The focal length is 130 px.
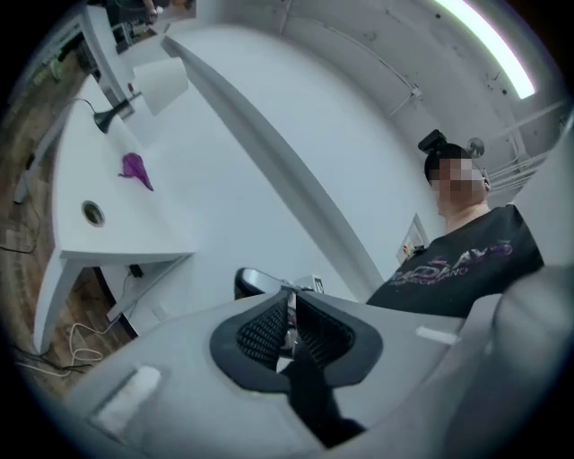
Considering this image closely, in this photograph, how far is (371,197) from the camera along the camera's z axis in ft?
2.506

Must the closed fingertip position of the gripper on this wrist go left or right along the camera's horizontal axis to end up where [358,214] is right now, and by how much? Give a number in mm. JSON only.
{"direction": "right", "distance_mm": 377}

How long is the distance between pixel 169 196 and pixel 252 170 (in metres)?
0.501

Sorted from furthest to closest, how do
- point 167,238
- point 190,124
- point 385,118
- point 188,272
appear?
point 385,118 → point 190,124 → point 188,272 → point 167,238

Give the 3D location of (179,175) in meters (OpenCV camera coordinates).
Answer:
(-0.625, -0.291, 0.629)

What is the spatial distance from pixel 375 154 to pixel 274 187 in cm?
82.1

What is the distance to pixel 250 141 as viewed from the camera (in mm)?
781

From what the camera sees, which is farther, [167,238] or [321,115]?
[321,115]

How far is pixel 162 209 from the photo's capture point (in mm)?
513

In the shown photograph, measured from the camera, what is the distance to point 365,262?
2.454 feet

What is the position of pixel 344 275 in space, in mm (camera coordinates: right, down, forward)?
(354, 316, 797)

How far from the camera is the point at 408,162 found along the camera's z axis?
1050mm

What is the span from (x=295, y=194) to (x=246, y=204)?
29.4cm

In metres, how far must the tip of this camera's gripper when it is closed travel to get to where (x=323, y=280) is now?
0.722

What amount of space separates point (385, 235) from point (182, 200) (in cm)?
120.2

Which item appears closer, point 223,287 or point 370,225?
point 223,287

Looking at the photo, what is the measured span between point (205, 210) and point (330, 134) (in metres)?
0.881

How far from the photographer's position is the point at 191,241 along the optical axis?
23.81 inches

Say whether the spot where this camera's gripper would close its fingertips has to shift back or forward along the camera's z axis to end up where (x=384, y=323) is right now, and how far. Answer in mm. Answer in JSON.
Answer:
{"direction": "back", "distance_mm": 57}

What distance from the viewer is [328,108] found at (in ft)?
2.714

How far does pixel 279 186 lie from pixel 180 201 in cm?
56.3

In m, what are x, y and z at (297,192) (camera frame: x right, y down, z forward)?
(0.051, -0.205, 0.808)

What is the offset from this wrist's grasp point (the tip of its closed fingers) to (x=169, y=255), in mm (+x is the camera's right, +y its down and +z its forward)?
(-449, 57, 289)

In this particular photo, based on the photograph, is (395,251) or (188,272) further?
(395,251)

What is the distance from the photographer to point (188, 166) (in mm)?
651

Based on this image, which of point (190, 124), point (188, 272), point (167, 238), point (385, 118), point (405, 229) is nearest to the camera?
point (167, 238)

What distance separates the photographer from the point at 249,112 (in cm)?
71.1
